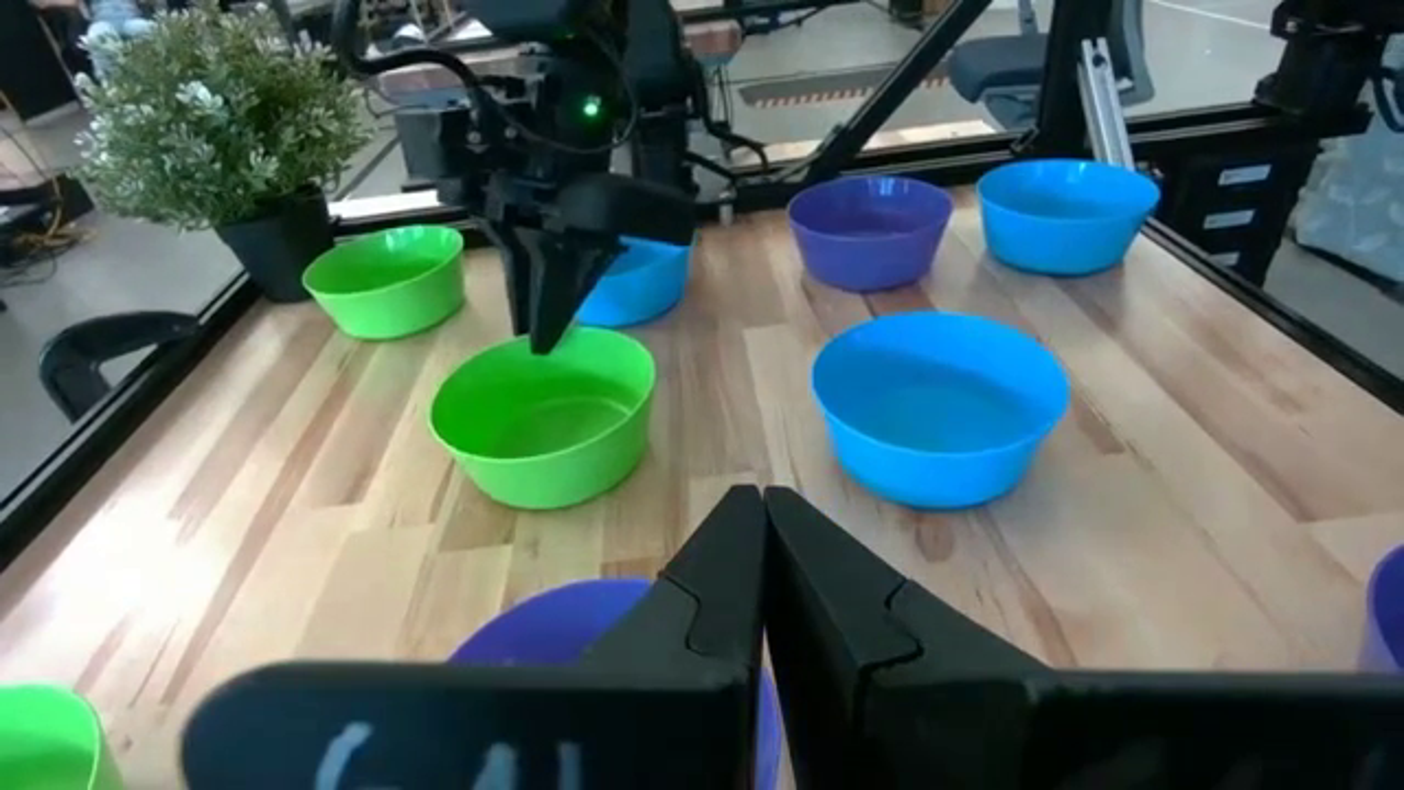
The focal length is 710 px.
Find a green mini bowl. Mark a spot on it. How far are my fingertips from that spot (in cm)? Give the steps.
Where the fingertips would meet: pixel (772, 525), depth ≈ 11.0 cm
Green mini bowl: pixel (545, 418), depth ≈ 42.8 cm
Forward = object depth − fingertip depth = 42.8 − 11.0 = 31.8 cm
Right of the fingertips ≈ -10.7 cm
Down from the fingertips ≈ -0.9 cm
Total distance = √(forward² + right² + down²) = √(31.8² + (-10.7)² + (-0.9)²) = 33.6 cm
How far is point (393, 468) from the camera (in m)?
0.410
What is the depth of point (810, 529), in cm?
8.8
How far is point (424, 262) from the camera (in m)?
0.586
